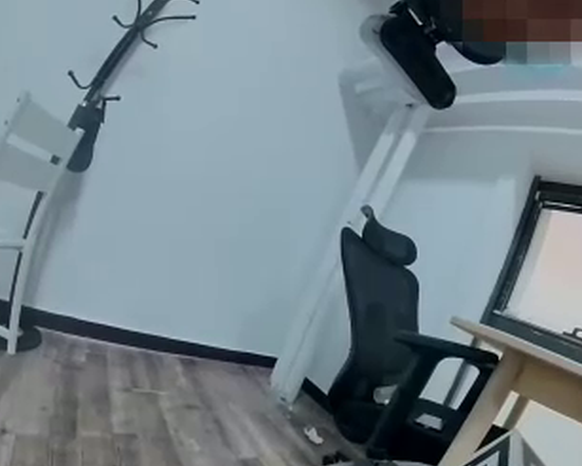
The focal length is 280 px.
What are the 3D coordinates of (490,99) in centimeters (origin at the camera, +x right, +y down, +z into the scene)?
(104.7, -83.7, 139.1)

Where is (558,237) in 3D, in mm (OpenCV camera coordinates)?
(1410, -71, 1152)

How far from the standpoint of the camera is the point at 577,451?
1.904ft

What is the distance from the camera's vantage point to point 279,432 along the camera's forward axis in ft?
3.616

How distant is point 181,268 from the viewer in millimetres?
1594

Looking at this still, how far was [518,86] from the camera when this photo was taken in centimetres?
113.5

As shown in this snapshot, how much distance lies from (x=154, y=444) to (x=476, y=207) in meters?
1.739

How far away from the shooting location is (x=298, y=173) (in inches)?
74.39

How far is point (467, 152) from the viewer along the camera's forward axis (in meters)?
1.528

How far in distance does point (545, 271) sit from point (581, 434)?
870 millimetres

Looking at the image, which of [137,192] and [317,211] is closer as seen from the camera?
[137,192]

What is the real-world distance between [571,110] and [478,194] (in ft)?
2.225

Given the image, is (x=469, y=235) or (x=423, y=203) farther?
(x=423, y=203)

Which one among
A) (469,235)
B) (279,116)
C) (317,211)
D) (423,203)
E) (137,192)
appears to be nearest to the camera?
(469,235)

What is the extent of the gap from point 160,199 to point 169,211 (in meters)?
0.074

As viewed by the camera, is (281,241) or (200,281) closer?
(200,281)

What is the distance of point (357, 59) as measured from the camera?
2001 millimetres

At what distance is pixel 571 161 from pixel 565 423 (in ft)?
4.411

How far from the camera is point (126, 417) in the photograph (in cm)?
87.0

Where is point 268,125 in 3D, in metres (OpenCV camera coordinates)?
(-0.143, -0.621, 1.754)

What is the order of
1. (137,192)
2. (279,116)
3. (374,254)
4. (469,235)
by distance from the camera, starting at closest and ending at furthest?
(374,254) → (469,235) → (137,192) → (279,116)

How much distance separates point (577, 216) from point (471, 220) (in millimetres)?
644

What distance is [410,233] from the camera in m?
1.585
